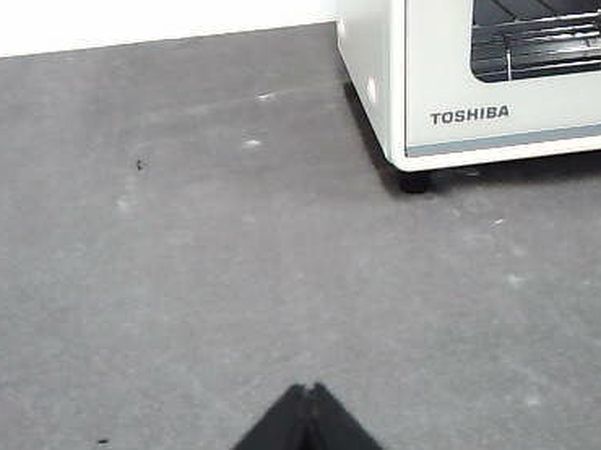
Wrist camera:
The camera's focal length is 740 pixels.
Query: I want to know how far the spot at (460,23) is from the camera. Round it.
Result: 0.36 m
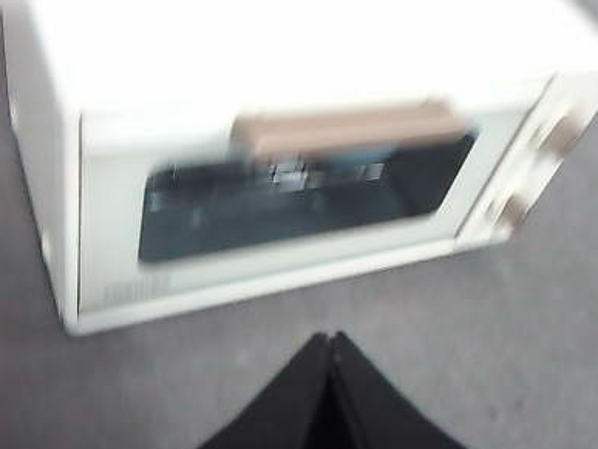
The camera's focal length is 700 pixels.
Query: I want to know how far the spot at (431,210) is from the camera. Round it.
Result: 0.52 m
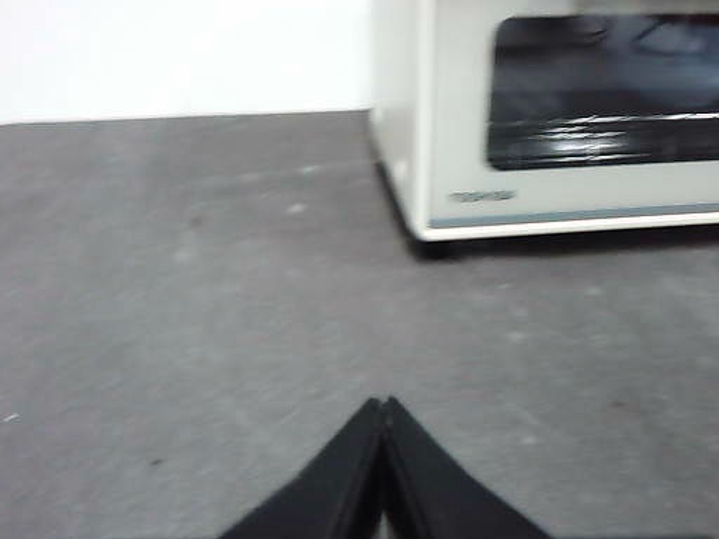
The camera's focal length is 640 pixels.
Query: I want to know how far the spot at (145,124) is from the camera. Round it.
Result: 0.69 m
